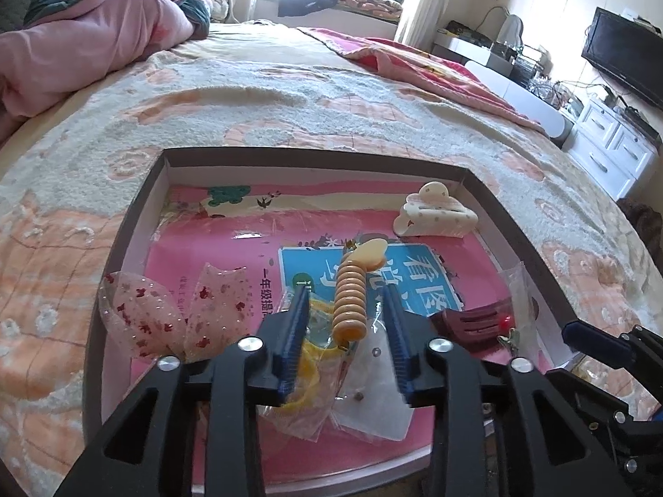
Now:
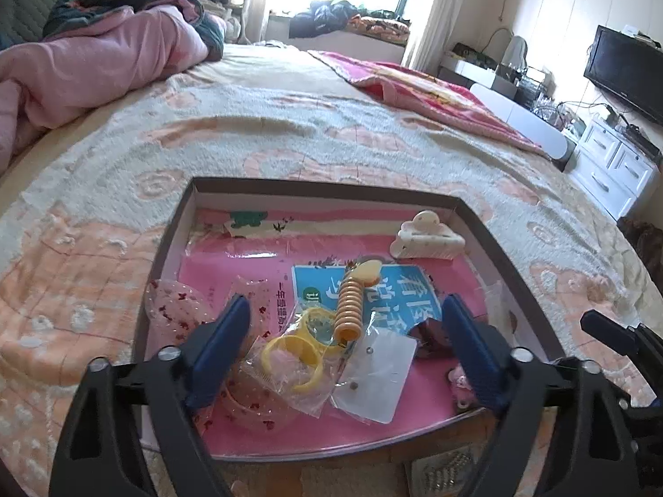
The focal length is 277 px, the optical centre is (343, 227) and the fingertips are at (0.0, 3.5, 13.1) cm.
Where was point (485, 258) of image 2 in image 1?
[499, 236]
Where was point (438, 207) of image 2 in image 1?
[444, 179]
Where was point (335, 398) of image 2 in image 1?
[336, 415]
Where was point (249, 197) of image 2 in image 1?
[229, 169]
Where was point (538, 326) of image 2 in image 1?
[560, 313]
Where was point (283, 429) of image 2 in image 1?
[272, 457]
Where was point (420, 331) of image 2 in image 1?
[435, 324]
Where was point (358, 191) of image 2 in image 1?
[355, 159]
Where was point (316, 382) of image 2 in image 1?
[311, 397]
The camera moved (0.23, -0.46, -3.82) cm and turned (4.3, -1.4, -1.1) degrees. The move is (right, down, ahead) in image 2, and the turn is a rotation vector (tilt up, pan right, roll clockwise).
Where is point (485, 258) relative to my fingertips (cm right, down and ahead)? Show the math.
In image 1: (499, 236)
Lens distortion: too large to triangulate
Estimated depth ~ 26.8 cm
Right of the camera ~ 15.3 cm
Down from the camera ~ 3.3 cm
Offset = (right, down, depth) - fingertips = (15.3, 3.3, 26.8) - (0.0, 3.5, 13.1) = (15.3, -0.2, 13.7) cm
Between the fingers? no
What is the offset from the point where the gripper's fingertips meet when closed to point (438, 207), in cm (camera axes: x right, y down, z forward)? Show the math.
In image 1: (444, 179)
Lens distortion: too large to triangulate
Estimated depth ~ 31.4 cm
Right of the camera ~ 11.3 cm
Down from the camera ~ -2.3 cm
Offset = (right, down, depth) - fingertips = (11.3, -2.3, 31.4) - (0.0, 3.5, 13.1) = (11.3, -5.8, 18.3) cm
Between the fingers? no
